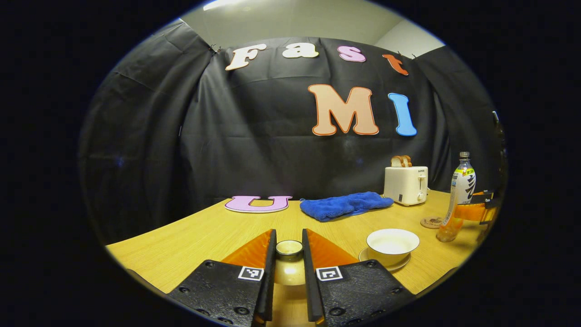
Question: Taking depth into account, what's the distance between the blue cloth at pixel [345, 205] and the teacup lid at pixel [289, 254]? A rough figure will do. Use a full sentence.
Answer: The blue cloth at pixel [345, 205] and the teacup lid at pixel [289, 254] are 38 centimeters apart.

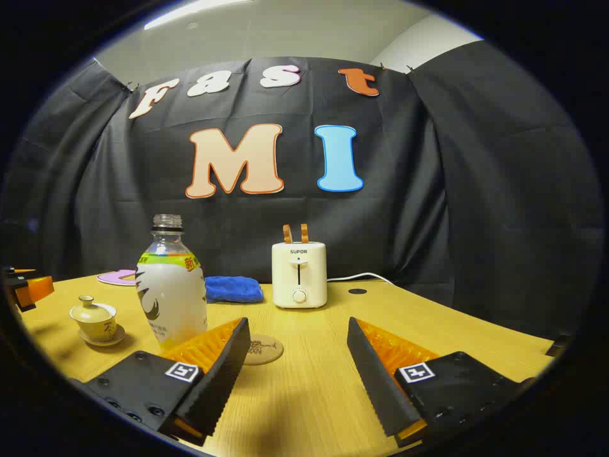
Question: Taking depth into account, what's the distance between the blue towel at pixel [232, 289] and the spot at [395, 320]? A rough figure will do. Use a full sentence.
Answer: The blue towel at pixel [232, 289] and the spot at [395, 320] are 42 centimeters apart.

